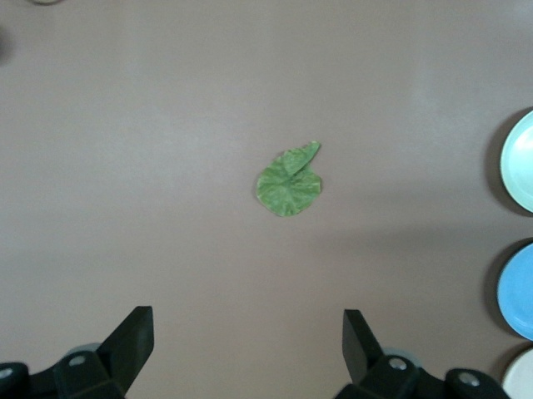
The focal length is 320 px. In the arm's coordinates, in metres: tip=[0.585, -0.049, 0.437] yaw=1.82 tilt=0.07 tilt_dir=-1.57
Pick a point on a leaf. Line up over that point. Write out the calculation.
Leaf: at (289, 186)
Spot straight below the gripper: (280, 219)
Offset right in the image ≈ 0.019 m
Offset up in the image ≈ 0.061 m
Image right, in the arm's axes = (cos(yaw), sin(yaw)) = (cos(1.82), sin(1.82)) = (-0.247, 0.969)
Image up, in the arm's axes = (-sin(yaw), cos(yaw)) = (-0.969, -0.247)
Move = offset right · image right + offset up · image up = 0.019 · (-0.247, 0.969) + 0.061 · (-0.969, -0.247) = (-0.064, 0.003) m
Target = tip + move = (0.585, -0.049) + (-0.064, 0.003) = (0.521, -0.046) m
Length of the move = √((-0.064)² + 0.003²) = 0.064 m
Already lined up (within 0.02 m)? 0.064 ≥ 0.02, so no
